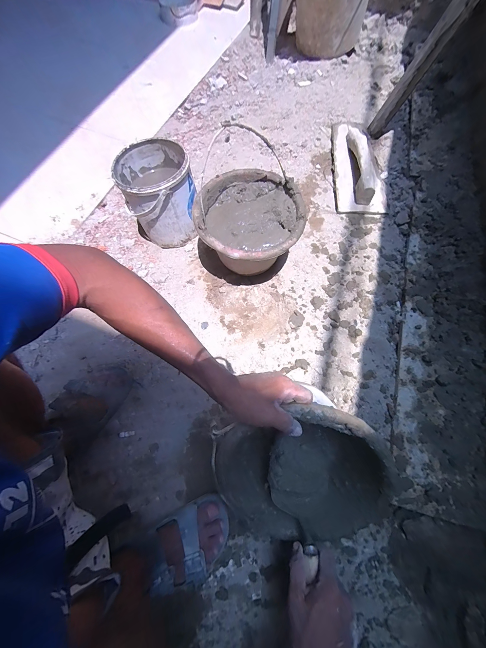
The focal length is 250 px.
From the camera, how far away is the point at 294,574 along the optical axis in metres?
0.330

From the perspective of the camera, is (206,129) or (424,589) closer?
(424,589)

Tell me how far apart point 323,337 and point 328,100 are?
0.914 metres

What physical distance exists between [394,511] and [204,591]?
385mm

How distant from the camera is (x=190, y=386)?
0.567 meters

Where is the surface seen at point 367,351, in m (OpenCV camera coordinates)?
(0.296, 0.066, 0.586)

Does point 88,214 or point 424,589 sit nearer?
point 424,589

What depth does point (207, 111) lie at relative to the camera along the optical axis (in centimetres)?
92.0

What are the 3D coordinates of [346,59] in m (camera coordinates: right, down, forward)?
(0.409, -1.051, 0.975)

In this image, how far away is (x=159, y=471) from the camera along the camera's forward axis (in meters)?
0.512

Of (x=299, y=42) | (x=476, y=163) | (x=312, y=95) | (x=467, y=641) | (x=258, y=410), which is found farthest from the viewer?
(x=299, y=42)

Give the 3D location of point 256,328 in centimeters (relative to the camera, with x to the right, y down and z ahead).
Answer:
(3.3, 1.2, 61.4)

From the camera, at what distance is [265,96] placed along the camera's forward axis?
0.931 m

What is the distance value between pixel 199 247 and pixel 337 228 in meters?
0.400

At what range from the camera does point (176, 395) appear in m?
0.566

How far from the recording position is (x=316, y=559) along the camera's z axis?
1.106 ft

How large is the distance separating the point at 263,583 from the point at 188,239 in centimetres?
77.0

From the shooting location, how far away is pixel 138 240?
0.724 m

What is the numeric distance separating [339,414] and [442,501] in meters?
0.353

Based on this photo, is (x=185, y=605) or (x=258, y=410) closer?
(x=258, y=410)

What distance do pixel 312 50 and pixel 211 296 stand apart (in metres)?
1.138

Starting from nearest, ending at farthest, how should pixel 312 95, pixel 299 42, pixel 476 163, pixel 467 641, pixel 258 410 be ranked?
pixel 258 410, pixel 467 641, pixel 476 163, pixel 312 95, pixel 299 42

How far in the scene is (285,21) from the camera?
1.058 meters
